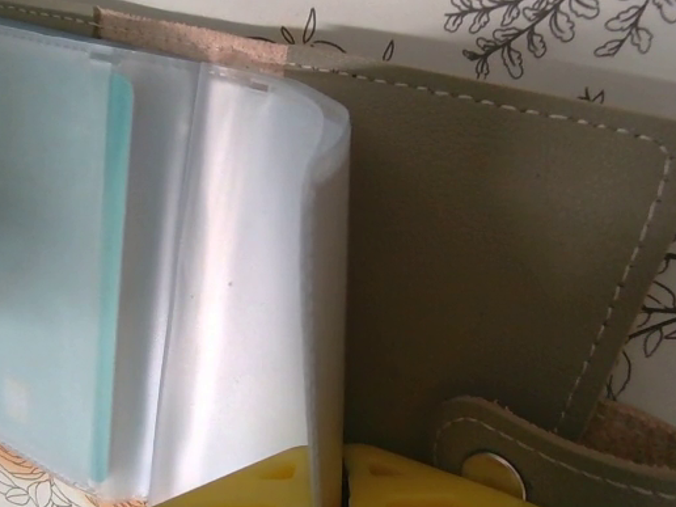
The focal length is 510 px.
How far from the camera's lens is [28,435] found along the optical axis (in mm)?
123

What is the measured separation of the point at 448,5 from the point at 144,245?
6.7 centimetres

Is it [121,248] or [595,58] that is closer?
[595,58]

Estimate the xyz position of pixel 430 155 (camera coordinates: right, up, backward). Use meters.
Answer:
(0.014, 0.015, -0.078)

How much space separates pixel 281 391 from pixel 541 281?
0.154ft

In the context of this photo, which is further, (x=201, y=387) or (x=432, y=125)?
(x=201, y=387)

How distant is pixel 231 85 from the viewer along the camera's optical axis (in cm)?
8.5

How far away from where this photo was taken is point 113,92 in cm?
9.1

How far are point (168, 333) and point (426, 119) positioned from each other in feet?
0.21

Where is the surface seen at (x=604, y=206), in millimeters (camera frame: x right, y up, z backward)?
(37, 7, -72)

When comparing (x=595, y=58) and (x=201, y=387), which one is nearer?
(x=595, y=58)

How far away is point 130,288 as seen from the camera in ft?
0.32

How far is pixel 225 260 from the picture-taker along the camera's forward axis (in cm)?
9.0

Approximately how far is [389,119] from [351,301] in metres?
0.03

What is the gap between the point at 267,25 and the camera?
8.8 cm

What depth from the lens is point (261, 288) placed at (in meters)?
0.09

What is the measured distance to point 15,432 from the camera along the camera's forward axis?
124 mm

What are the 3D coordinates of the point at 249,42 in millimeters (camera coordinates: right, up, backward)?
(-15, 35, -86)

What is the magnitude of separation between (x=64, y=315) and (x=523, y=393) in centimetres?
9.2

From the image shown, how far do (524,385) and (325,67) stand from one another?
0.06 meters

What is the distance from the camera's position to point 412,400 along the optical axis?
8.5 centimetres
